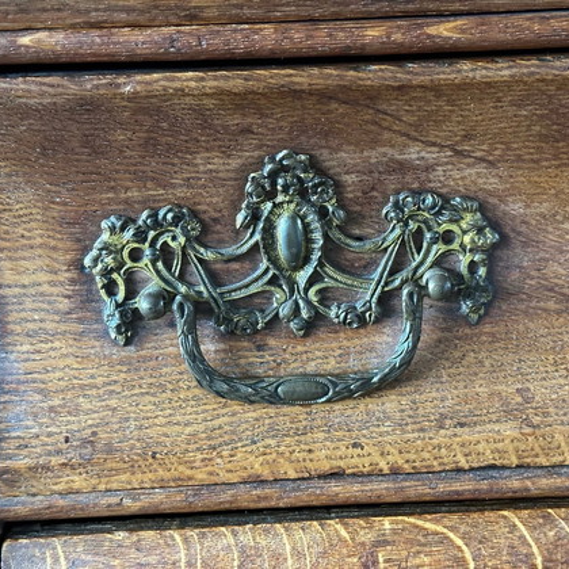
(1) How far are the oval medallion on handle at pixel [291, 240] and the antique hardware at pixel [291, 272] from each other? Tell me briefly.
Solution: 1.3 centimeters
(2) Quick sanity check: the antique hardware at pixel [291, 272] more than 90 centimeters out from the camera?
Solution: no
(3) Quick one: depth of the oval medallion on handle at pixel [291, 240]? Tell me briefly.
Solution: 40.4 centimeters or so.
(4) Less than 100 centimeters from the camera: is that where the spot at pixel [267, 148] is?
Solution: yes
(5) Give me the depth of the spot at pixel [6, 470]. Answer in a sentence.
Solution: Its depth is about 41.4 centimeters.
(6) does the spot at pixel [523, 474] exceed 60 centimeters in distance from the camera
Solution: no
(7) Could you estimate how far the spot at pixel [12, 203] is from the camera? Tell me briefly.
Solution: Close to 40.6 centimeters.
